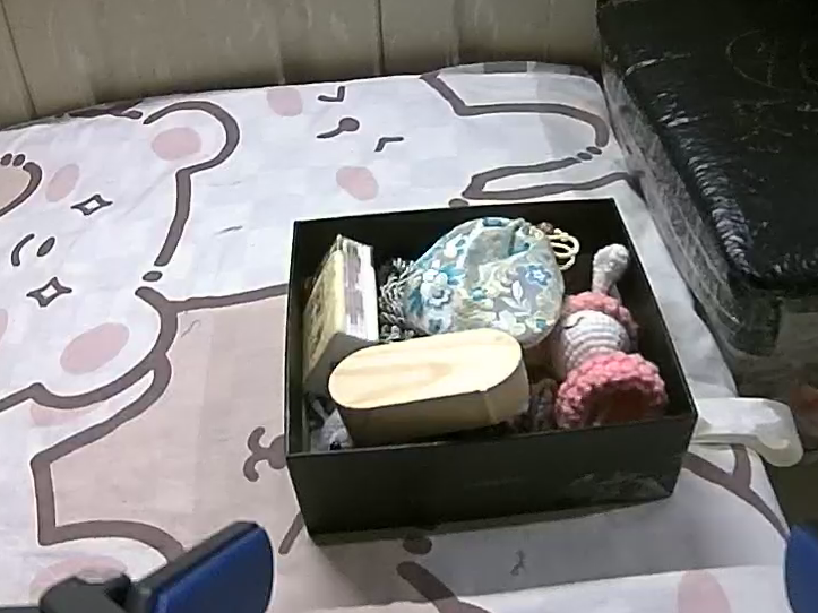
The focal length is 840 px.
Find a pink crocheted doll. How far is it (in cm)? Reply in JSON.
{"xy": [609, 382], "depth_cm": 41.8}
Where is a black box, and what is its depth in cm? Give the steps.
Location: (476, 474)
Endpoints: (286, 383), (670, 341)
Apparent span = sqrt((670 - 286)^2 + (383 - 341)^2) = 386 px
Actual span: about 20.5 cm
Depth = focal length * actual span / apparent span = 840 * 20.5 / 386 = 44.6 cm
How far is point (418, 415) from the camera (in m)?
0.386
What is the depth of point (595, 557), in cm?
42.2
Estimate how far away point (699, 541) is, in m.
0.435
